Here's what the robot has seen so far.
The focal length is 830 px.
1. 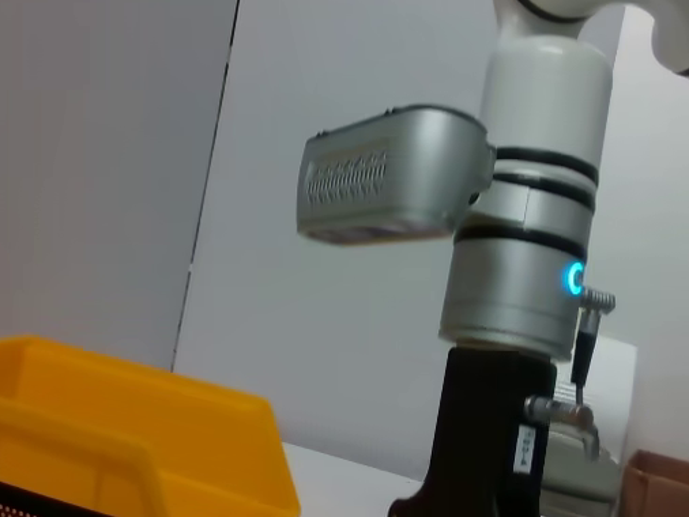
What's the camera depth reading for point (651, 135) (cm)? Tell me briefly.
Along the camera's viewing axis, point (651, 135) is 231 centimeters out.

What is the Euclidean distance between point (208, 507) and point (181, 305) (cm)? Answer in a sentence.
A string stretched from point (208, 507) to point (181, 305) would measure 43 centimeters.

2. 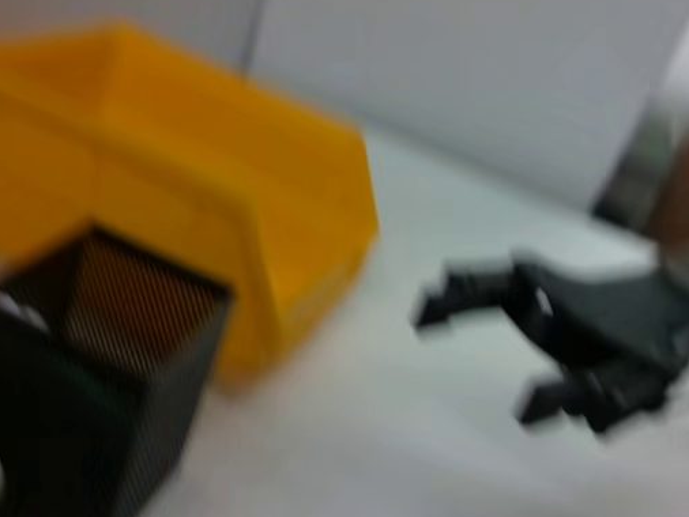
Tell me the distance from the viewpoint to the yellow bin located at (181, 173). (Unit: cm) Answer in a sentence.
The distance between the camera and the yellow bin located at (181, 173) comes out to 39 centimeters.

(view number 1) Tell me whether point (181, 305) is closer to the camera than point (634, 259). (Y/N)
Y.

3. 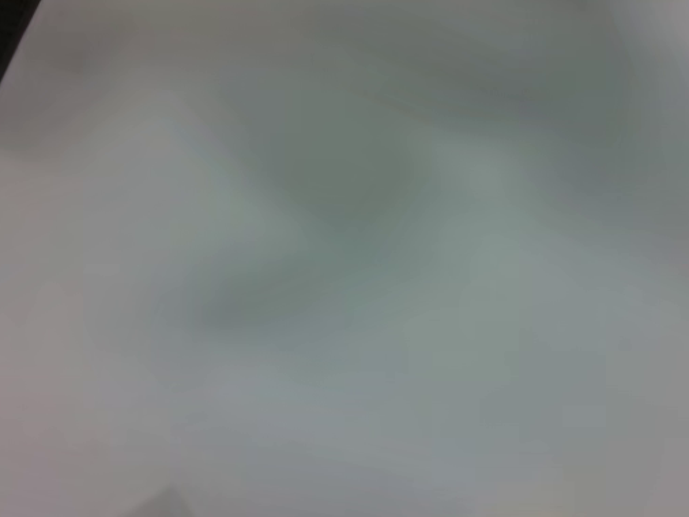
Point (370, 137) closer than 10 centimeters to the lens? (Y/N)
N.

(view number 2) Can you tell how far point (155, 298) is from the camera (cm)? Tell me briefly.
The range from the camera to point (155, 298) is 33 centimeters.

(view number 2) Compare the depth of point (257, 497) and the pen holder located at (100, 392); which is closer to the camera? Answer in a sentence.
Depth-wise, of point (257, 497) and the pen holder located at (100, 392), the nearer is the pen holder located at (100, 392).

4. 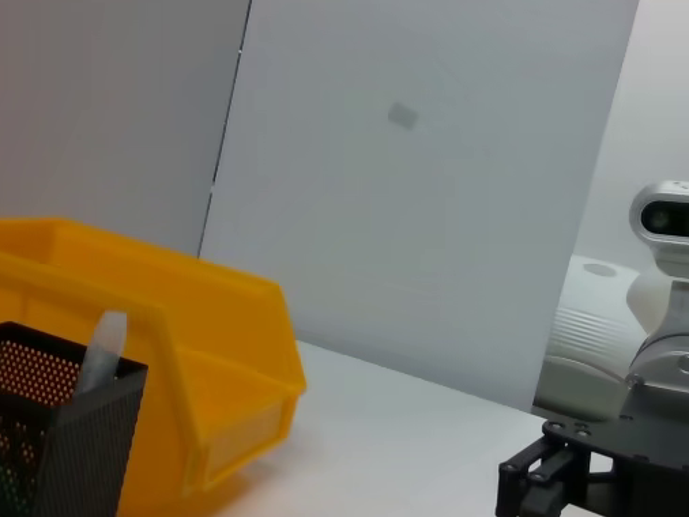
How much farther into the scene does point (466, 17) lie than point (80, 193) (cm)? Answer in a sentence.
Point (466, 17) sits deeper in the scene than point (80, 193), by 14 centimeters.

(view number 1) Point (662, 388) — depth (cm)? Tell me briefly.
Point (662, 388) has a depth from the camera of 228 centimeters.

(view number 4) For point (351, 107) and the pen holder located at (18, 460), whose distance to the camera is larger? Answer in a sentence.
Out of point (351, 107) and the pen holder located at (18, 460), the one further from the camera is point (351, 107).

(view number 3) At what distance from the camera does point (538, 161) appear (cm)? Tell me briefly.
Along the camera's viewing axis, point (538, 161) is 23 centimeters out.

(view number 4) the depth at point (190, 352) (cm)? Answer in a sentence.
Relative to the camera, point (190, 352) sits at a depth of 55 centimeters.

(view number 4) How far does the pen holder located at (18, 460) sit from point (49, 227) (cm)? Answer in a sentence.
Point (49, 227) and the pen holder located at (18, 460) sit about 32 centimeters from each other.

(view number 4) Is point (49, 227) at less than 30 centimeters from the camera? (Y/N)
N.

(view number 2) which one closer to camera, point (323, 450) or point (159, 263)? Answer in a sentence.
When point (323, 450) and point (159, 263) are compared by distance to the camera, the closer is point (159, 263).

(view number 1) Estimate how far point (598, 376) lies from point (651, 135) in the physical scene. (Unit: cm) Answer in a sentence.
The actual distance between point (651, 135) and point (598, 376) is close to 74 centimeters.

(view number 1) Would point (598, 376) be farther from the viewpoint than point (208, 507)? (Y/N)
Y.

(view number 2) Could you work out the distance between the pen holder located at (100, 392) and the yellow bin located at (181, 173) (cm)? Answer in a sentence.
Measured point to point, the pen holder located at (100, 392) and the yellow bin located at (181, 173) are 14 centimeters apart.

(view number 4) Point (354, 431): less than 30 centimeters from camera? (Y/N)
N.

